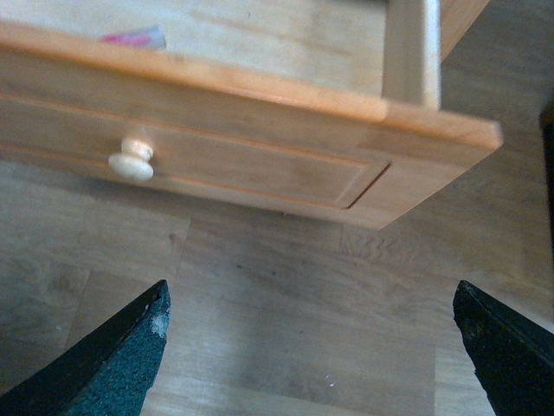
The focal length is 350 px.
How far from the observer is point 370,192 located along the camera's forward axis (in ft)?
0.730

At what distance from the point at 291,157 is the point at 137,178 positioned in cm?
9.4

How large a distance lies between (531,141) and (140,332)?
82.5 cm

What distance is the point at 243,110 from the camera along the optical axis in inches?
6.22

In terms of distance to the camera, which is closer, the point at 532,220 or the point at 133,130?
the point at 133,130

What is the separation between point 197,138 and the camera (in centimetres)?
18.7

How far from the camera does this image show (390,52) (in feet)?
0.933

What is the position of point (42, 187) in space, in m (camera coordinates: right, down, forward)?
(-0.362, -0.038, 0.527)

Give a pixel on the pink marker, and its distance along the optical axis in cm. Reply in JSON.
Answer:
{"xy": [131, 37], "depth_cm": 27.0}

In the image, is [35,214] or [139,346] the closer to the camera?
[139,346]

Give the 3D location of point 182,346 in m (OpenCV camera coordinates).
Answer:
(-0.135, 0.189, 0.484)

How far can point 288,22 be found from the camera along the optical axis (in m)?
0.301

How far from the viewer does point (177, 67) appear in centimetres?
14.6

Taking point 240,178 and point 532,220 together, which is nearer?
point 240,178

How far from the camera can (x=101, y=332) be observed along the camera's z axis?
0.075 m

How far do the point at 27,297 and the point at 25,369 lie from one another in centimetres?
9.3

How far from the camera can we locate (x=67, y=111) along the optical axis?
180 millimetres

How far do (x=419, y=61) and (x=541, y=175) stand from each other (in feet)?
1.981
